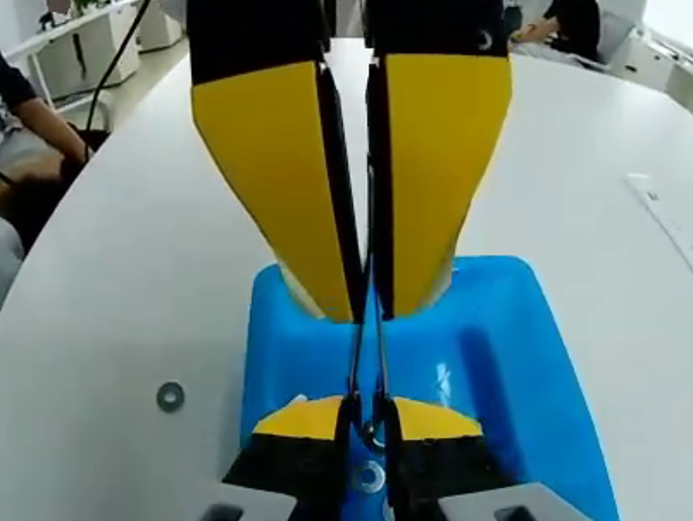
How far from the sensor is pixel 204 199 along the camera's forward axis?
0.264m

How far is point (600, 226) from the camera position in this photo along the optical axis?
249mm

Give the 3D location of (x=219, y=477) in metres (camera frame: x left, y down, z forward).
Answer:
(0.058, 0.097, 0.136)

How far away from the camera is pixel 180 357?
0.176 metres

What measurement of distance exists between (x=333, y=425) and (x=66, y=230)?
282 mm

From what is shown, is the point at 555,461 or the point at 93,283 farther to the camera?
the point at 93,283

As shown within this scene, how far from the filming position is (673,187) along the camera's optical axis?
0.979ft

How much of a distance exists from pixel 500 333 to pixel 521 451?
0.060 metres

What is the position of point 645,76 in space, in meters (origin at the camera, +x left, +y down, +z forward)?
(-2.446, -1.478, 1.950)

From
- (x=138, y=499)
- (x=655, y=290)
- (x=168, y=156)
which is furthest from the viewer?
(x=168, y=156)

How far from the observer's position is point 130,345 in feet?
0.581

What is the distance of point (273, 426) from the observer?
8.7 centimetres

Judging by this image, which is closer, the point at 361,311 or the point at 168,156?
the point at 361,311

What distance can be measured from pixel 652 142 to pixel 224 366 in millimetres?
593

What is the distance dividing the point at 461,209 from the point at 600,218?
0.917 ft

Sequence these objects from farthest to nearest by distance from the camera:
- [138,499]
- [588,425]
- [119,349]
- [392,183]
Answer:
1. [119,349]
2. [138,499]
3. [588,425]
4. [392,183]

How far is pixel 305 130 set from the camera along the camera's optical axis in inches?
2.12

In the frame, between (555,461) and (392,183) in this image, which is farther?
(555,461)

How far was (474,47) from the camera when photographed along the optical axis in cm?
4.8

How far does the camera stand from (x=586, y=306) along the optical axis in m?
0.198

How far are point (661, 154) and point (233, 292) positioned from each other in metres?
0.551

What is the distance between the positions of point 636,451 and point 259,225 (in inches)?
8.46

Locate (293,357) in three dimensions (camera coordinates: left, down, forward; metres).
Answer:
(0.026, 0.048, 0.173)
